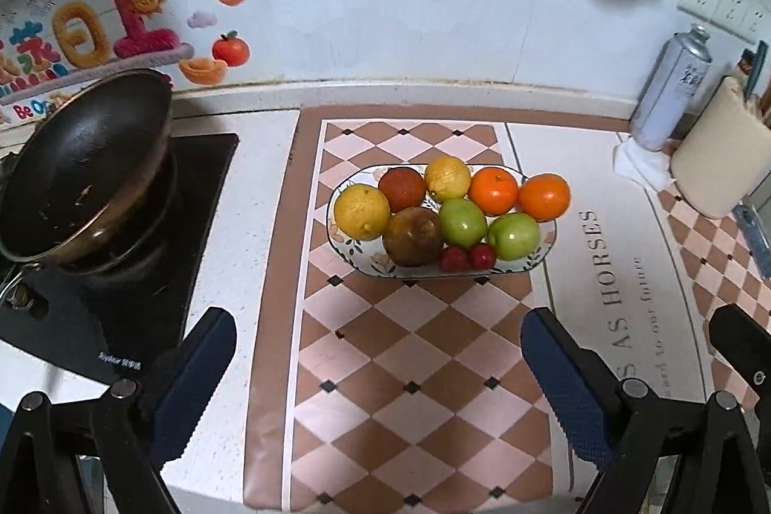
<question>Would you mind estimating how wide the brown fruit at (412, 237) is? In cm, please.</question>
<answer>6.2 cm</answer>
<question>Measure the black wok at (84, 169) to the oval patterned plate at (546, 240), straight line. In cm, please.</question>
<answer>65.6 cm</answer>
<question>Can you estimate how far the spray can at (670, 90) is from the dark red fruit at (403, 188)? In cm, please.</question>
<answer>47.8 cm</answer>
<question>So how far away from us is the oval patterned plate in this picture? In cm, please.</question>
<answer>41.2 cm</answer>
